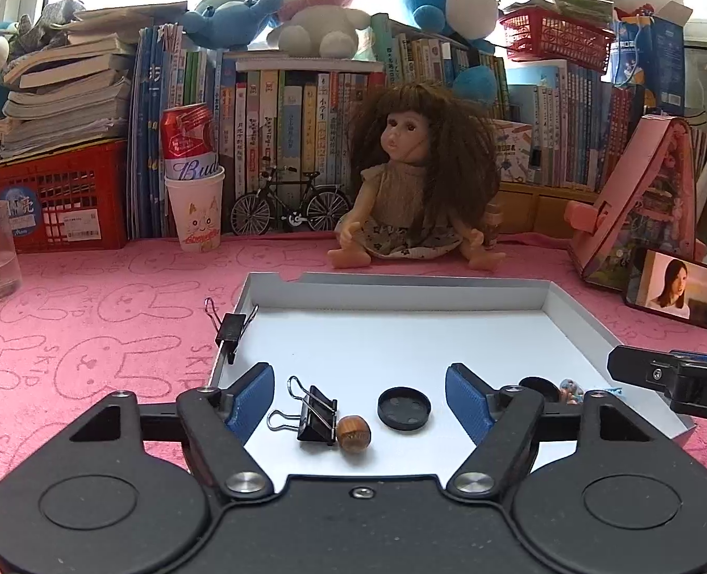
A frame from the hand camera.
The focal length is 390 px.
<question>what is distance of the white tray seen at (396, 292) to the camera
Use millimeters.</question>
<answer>353 millimeters.</answer>
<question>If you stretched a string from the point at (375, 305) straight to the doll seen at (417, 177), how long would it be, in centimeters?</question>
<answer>19.0 centimeters.</answer>
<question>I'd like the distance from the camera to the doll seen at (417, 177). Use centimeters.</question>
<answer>45.6 centimeters.</answer>
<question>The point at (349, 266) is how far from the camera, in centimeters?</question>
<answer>44.6 centimeters.</answer>
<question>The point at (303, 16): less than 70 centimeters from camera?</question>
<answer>Yes.</answer>
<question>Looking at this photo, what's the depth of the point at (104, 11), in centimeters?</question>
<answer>35.6 centimeters.</answer>
